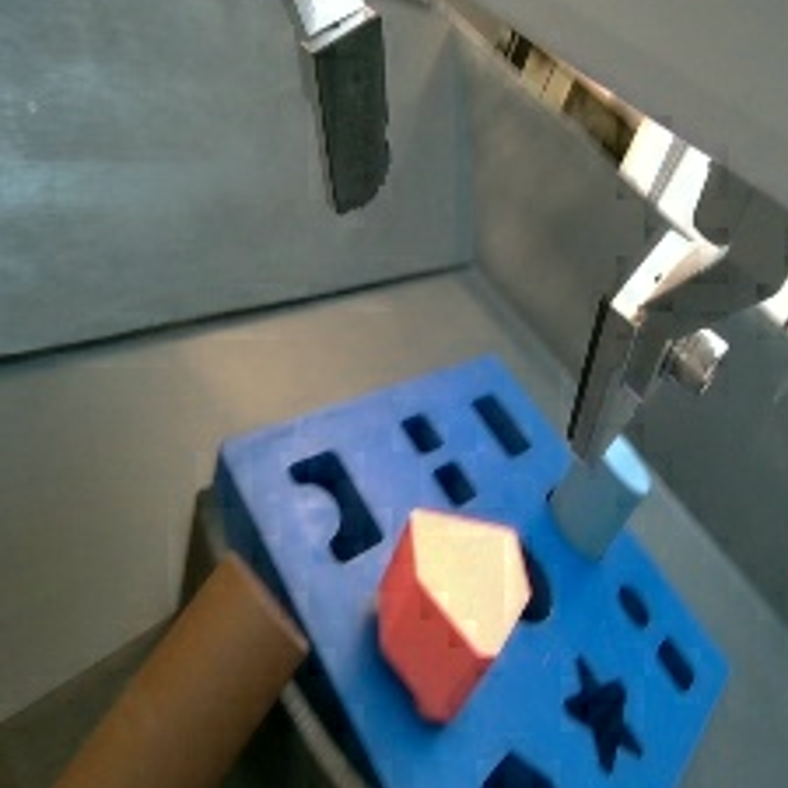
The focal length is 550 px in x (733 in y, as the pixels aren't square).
How about the red angular block at x=453, y=593, does it exceed 140 mm across?
A. No B. Yes
Answer:
A. No
checking depth order, the blue board at x=464, y=439 or the red angular block at x=453, y=593 nearer the camera?
A. the red angular block B. the blue board
Answer:
A. the red angular block
